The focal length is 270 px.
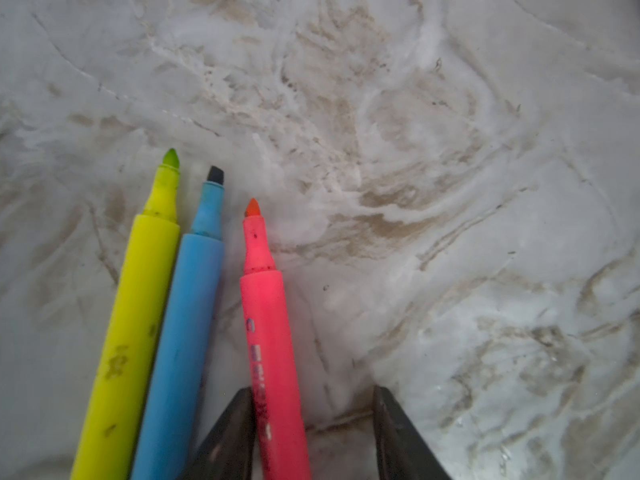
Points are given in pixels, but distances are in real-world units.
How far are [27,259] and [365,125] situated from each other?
0.467 feet

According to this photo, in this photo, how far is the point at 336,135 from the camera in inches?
4.49

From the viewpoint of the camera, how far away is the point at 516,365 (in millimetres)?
99

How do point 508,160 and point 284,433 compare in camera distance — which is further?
point 508,160

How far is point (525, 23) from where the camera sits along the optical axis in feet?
0.41

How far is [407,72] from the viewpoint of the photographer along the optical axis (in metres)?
0.12

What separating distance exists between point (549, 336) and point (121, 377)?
5.94 inches

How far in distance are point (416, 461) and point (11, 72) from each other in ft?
0.66

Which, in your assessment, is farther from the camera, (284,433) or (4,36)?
(4,36)

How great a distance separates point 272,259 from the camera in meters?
0.10

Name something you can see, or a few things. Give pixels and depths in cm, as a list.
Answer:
- blue pen (191, 316): 8.8 cm
- pink pen (270, 324): 8.8 cm

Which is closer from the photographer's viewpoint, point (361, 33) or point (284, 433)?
point (284, 433)

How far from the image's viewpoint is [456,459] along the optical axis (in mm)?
94

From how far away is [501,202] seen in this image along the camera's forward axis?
0.361ft

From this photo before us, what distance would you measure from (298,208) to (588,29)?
0.15 meters

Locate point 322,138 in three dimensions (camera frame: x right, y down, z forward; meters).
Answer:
(0.001, -0.039, 0.114)

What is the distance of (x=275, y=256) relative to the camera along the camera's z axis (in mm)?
105

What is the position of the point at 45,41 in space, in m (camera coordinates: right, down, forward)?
(-0.119, -0.080, 0.120)
